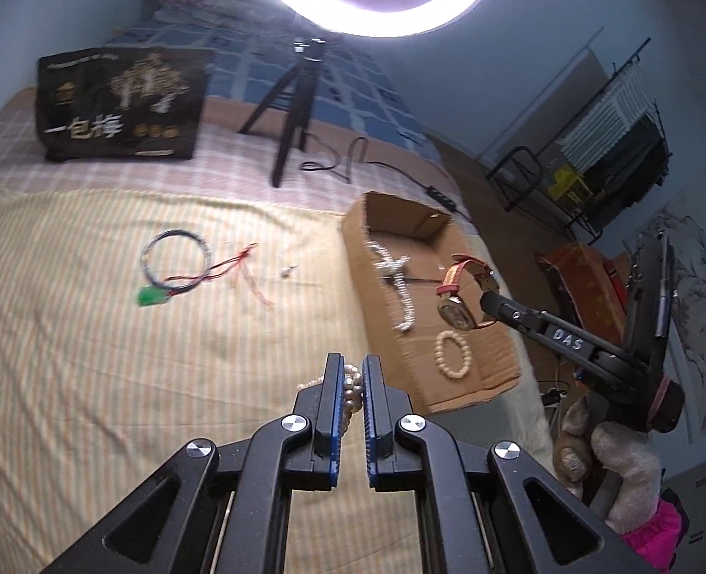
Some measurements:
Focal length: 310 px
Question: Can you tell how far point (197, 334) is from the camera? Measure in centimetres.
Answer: 24.5cm

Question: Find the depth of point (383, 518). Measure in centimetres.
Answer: 23.0cm

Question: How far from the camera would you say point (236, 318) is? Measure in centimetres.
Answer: 27.2cm

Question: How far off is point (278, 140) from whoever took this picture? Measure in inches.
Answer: 17.6in

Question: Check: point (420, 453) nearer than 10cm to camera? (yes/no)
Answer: Yes

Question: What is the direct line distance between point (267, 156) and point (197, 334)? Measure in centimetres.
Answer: 29.1cm

